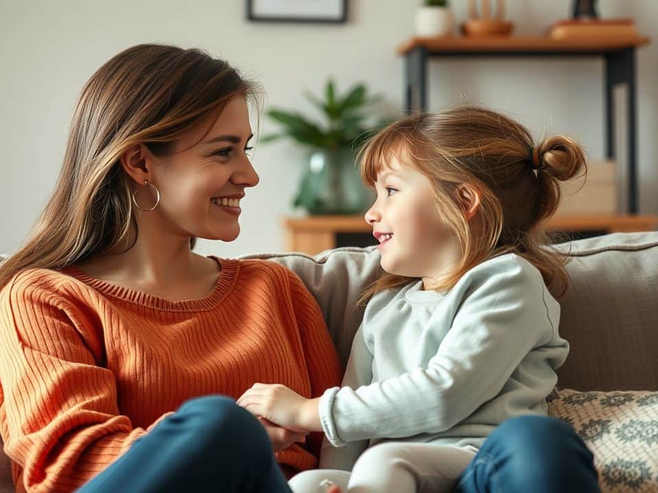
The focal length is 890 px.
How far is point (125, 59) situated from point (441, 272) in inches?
24.9

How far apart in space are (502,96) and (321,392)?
264cm

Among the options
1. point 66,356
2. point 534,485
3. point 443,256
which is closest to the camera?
point 534,485

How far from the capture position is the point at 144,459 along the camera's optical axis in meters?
0.97

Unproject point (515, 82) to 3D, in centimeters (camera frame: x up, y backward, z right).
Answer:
(71, -386, 81)

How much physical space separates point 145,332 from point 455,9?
9.26ft

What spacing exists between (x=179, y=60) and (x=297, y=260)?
1.43 ft

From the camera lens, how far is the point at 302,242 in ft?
11.3

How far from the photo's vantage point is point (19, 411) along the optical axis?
1184 mm

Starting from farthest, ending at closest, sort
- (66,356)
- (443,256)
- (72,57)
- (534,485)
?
1. (72,57)
2. (443,256)
3. (66,356)
4. (534,485)

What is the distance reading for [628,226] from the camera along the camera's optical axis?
354 cm

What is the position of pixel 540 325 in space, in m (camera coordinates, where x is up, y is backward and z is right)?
(-0.12, -1.31, 0.31)

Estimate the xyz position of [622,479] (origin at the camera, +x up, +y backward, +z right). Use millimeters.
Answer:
(-310, -1192, 389)

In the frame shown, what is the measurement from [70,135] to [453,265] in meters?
0.67

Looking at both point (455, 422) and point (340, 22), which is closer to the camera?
point (455, 422)

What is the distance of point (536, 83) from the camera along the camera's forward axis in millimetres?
3873

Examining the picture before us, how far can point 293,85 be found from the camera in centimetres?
374

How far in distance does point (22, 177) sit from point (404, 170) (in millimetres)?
2517

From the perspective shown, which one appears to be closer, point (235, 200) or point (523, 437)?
point (523, 437)

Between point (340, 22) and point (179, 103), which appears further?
point (340, 22)

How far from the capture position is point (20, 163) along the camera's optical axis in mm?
3578

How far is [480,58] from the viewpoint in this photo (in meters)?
3.84

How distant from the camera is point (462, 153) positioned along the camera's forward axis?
4.70ft
